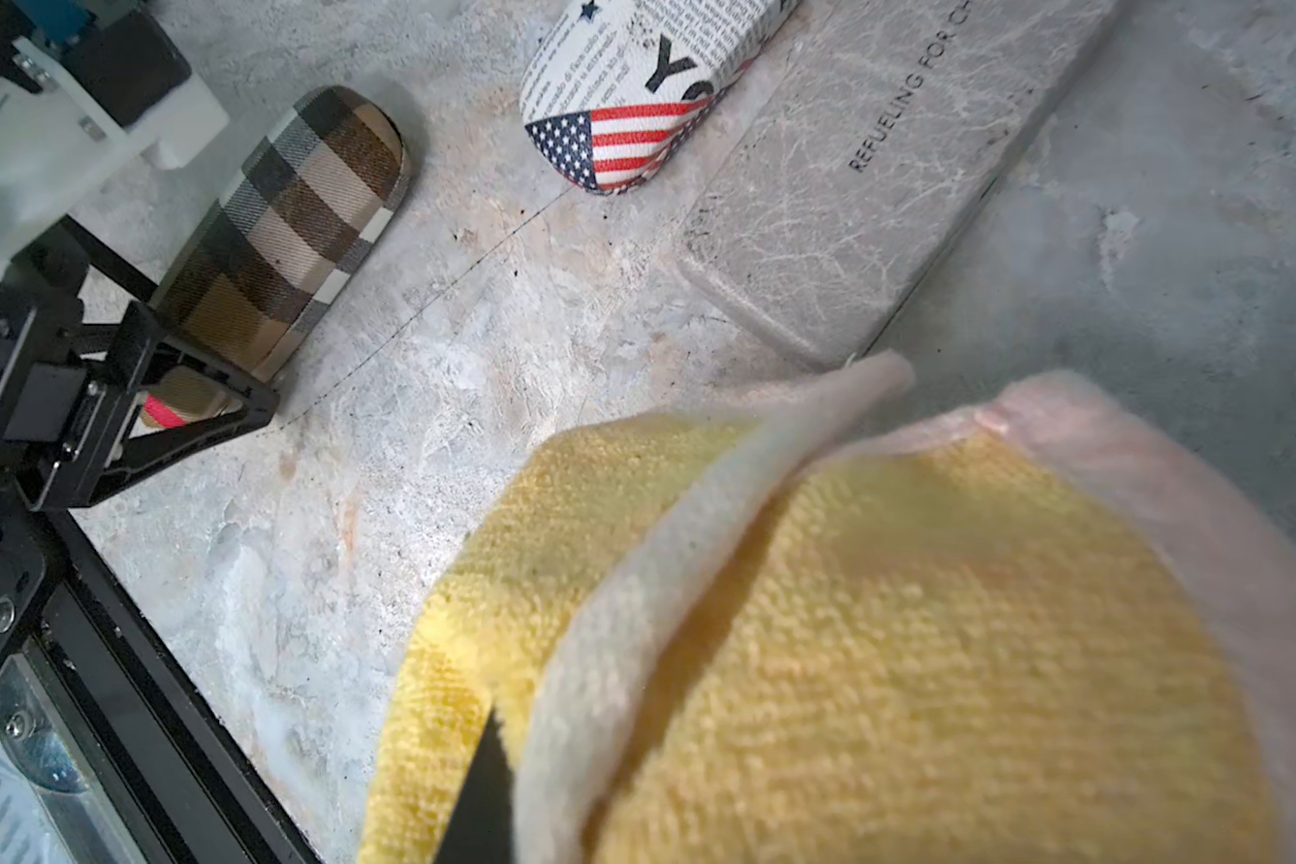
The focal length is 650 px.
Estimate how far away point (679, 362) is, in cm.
23.9
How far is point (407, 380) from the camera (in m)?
0.28
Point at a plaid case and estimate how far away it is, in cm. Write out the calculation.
Position in the image: (287, 226)
Endpoints: (232, 184), (353, 273)
Apparent span = sqrt((353 - 232)**2 + (273 - 184)**2) = 150 px
True span ~ 6.2 cm
Distance from the camera = focal length * true span / apparent span = 650 * 6.2 / 150 = 26.9 cm
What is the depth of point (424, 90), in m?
0.31
